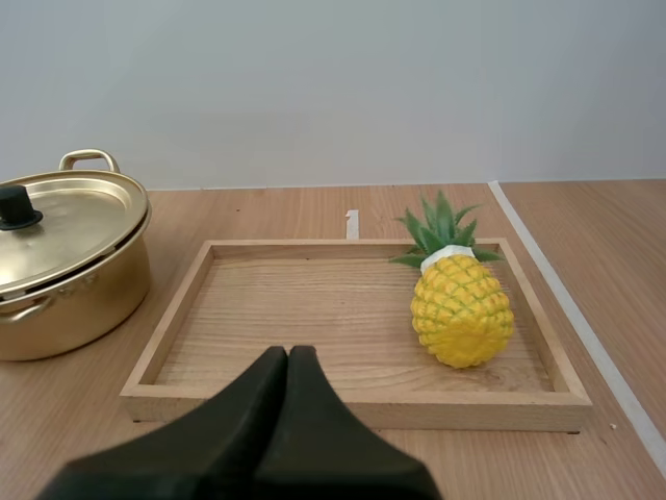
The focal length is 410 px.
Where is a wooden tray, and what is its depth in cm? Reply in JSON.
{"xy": [334, 296], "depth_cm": 31.7}
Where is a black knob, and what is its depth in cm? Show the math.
Pixel: (17, 213)
Edge pixels: (21, 185), (21, 227)
Size in pixels = 227 − 185 = 42 px
Physical size ≈ 2.9 cm
Depth = focal length × physical size ÷ size in pixels = 410 × 2.9 ÷ 42 = 28.3 cm
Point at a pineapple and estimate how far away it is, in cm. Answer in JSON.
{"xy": [463, 317], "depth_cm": 22.1}
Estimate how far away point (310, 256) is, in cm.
35.5
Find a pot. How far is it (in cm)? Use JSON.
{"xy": [75, 271], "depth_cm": 25.4}
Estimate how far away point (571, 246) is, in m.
0.37
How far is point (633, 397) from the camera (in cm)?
24.3
